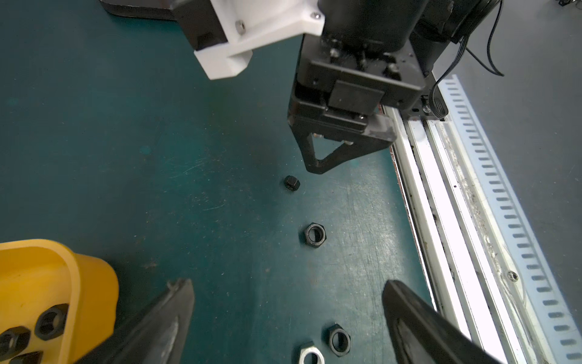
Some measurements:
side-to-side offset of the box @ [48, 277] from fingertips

Left 24.7 centimetres

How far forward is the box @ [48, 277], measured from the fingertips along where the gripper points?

8.1 centimetres

